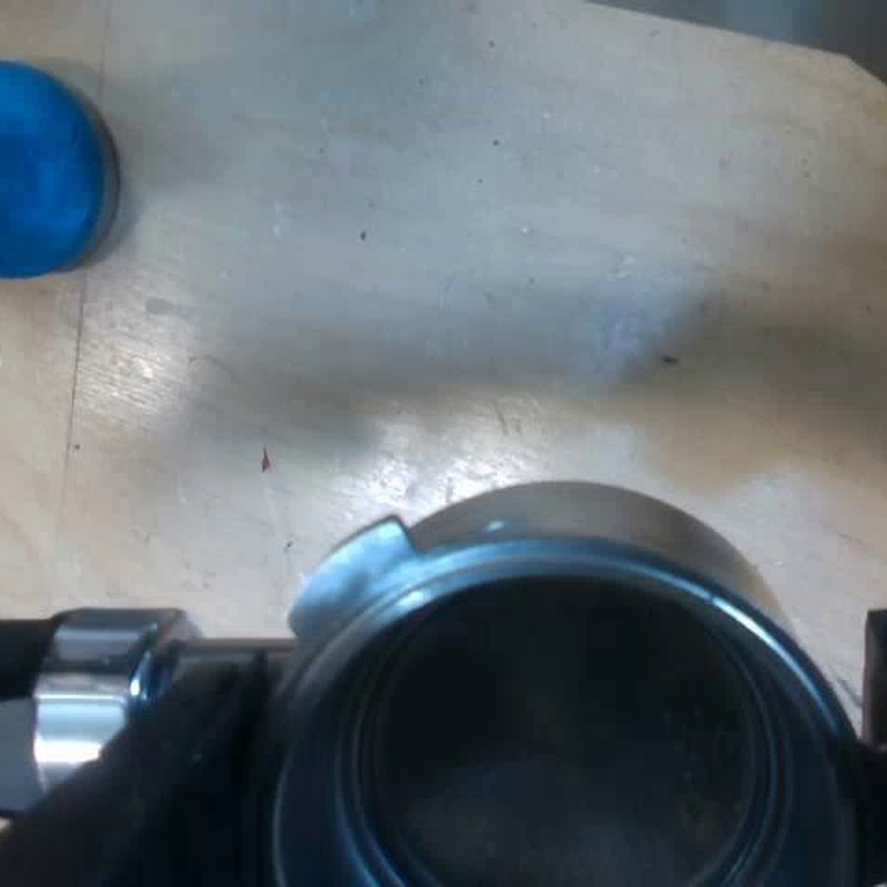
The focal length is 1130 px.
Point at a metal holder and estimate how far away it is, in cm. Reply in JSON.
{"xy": [555, 555], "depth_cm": 10.0}
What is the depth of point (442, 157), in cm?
25.4
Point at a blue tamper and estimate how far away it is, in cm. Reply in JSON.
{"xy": [19, 167], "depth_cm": 25.2}
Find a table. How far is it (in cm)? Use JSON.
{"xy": [546, 278], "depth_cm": 25.4}
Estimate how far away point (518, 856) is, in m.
0.128
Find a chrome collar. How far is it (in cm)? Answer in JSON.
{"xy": [93, 693], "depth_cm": 12.9}
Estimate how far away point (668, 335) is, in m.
0.251
